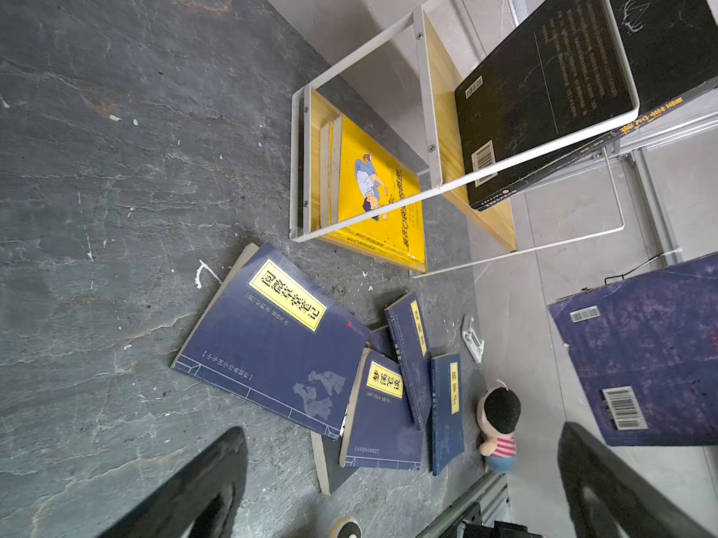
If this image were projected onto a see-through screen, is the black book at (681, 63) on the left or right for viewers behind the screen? left
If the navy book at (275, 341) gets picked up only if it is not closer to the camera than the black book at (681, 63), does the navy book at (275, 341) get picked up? yes
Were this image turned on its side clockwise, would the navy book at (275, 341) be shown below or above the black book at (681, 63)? above
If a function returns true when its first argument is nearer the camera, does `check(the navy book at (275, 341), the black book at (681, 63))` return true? no
